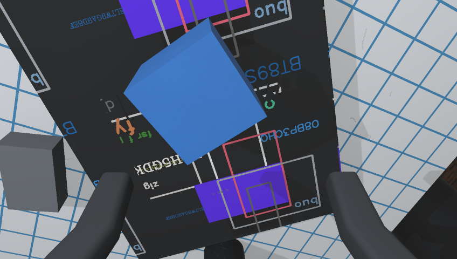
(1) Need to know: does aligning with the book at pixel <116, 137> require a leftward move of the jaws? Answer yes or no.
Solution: Yes.
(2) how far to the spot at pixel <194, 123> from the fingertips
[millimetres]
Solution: Roughly 24 millimetres.
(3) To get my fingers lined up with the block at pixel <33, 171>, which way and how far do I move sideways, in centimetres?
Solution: 10.3 centimetres to the left.
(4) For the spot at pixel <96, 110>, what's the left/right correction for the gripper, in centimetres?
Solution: 6.2 centimetres to the left, more or less.
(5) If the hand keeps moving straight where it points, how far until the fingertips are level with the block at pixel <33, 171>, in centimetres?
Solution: 3.7 centimetres along the approach axis.
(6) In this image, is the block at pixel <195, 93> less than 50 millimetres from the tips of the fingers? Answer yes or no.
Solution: Yes.
